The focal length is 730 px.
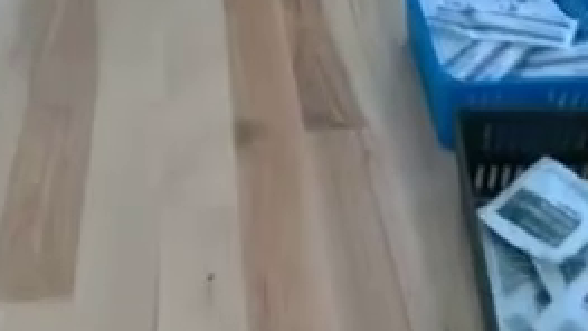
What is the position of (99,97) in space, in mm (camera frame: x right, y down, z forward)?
(-126, -43, 472)

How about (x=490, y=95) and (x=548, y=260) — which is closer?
(x=548, y=260)

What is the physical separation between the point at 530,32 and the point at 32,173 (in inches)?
11.88

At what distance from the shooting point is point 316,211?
395mm

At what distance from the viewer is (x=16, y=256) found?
0.371 m

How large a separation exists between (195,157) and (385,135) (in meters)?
0.114

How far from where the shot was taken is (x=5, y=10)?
21.89 inches

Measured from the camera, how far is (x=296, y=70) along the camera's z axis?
49.3 cm

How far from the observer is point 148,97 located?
0.472 meters

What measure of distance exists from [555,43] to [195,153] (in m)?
0.216

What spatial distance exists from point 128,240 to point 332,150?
131mm

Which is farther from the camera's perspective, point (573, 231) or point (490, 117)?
point (490, 117)

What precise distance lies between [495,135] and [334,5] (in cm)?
21.3

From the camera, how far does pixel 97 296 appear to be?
1.150 feet

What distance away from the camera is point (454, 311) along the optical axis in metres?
0.344

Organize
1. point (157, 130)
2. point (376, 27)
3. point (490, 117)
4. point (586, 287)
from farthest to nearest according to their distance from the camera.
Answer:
point (376, 27), point (157, 130), point (490, 117), point (586, 287)

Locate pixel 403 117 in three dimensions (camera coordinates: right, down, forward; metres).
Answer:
(0.066, -0.028, 0.456)

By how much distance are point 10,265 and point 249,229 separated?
126 mm

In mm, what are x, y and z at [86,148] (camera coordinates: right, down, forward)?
(-125, -10, 436)

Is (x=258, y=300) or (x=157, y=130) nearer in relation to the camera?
(x=258, y=300)

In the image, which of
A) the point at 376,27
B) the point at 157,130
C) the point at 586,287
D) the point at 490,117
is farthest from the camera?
the point at 376,27

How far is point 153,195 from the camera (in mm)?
404

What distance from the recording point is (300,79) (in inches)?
19.08
